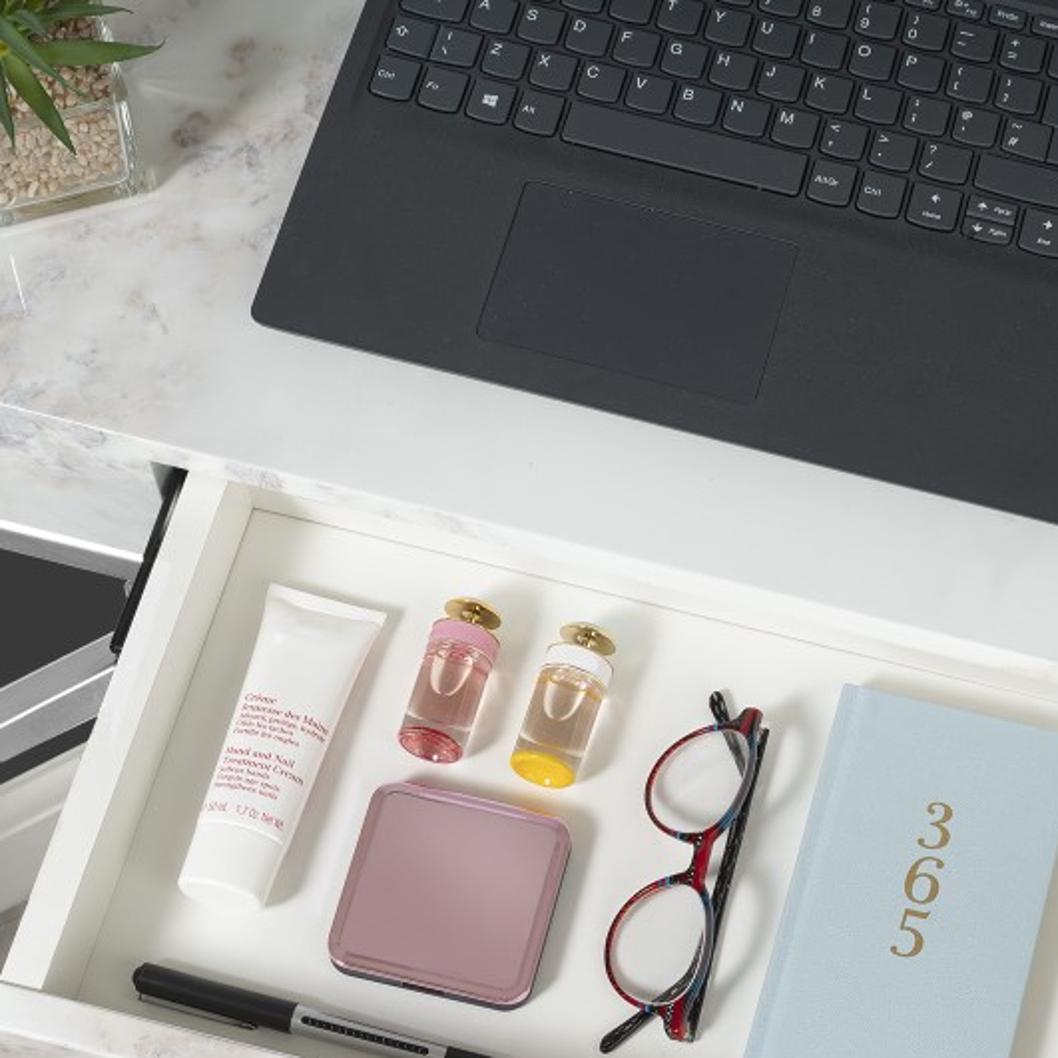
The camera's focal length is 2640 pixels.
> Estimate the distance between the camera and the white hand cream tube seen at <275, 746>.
38.5in
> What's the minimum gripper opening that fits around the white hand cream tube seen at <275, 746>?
1.4in
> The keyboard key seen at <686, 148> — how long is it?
3.9in
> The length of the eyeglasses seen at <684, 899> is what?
5.4in
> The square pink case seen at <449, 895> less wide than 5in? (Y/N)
Y
